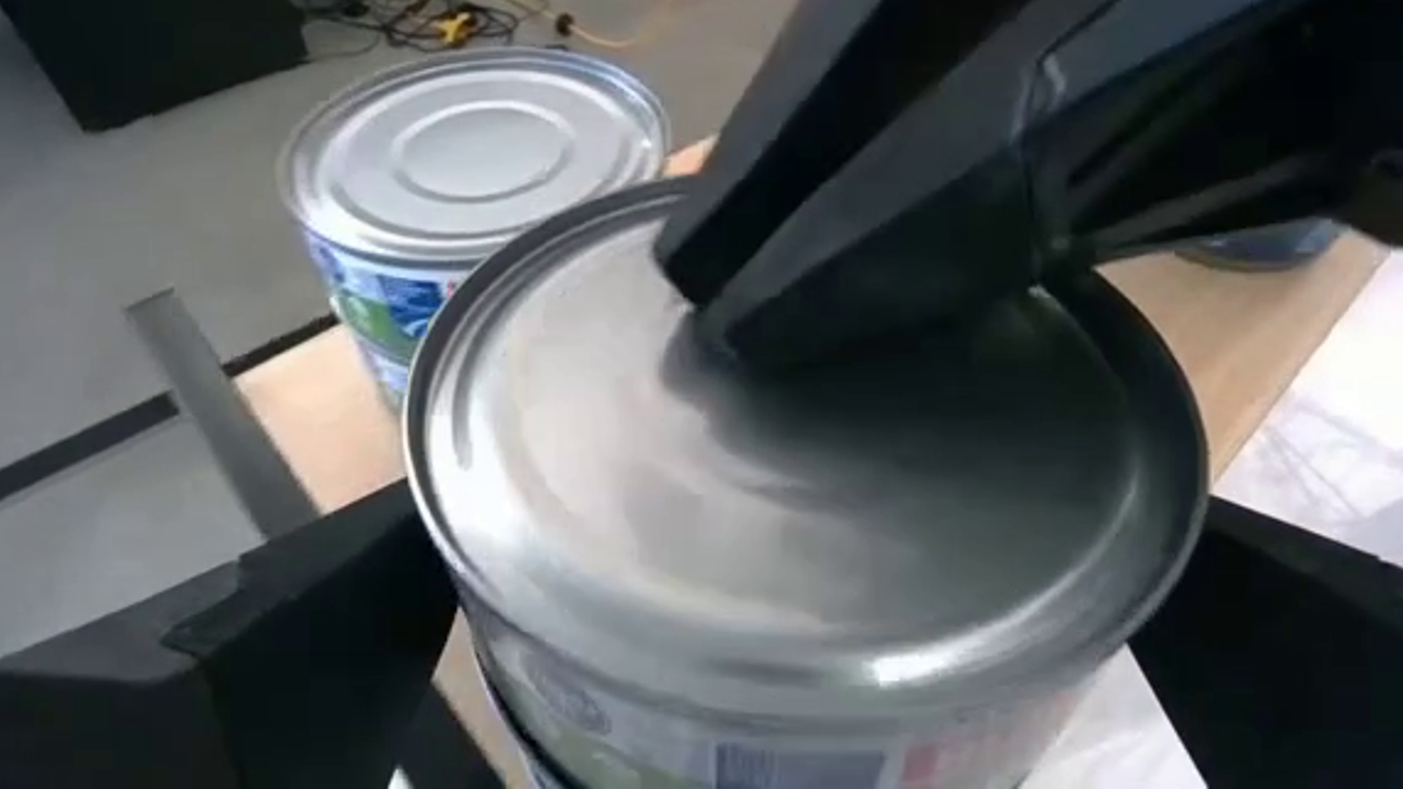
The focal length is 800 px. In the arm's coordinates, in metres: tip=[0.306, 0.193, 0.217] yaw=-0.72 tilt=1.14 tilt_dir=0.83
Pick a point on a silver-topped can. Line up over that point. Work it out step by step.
Silver-topped can: at (802, 522)
Spot straight below the gripper: (784, 493)
Gap right in the image: about -0.001 m
Gap up in the image: about -0.021 m
Image right, in the arm's axes = (cos(yaw), sin(yaw)) = (cos(-0.72), sin(-0.72)) = (0.752, -0.659)
Image up, in the arm's axes = (-sin(yaw), cos(yaw)) = (0.659, 0.752)
Move = gap right * image right + gap up * image up = -0.001 * (0.752, -0.659) + (-0.021) * (0.659, 0.752) = (-0.015, -0.015) m
Target = tip + move = (0.306, 0.193) + (-0.015, -0.015) = (0.291, 0.178) m
Length of the move = sqrt((-0.015)^2 + (-0.015)^2) = 0.021 m
Lined up before moving (within 0.02 m)? 0.021 >= 0.02, so no
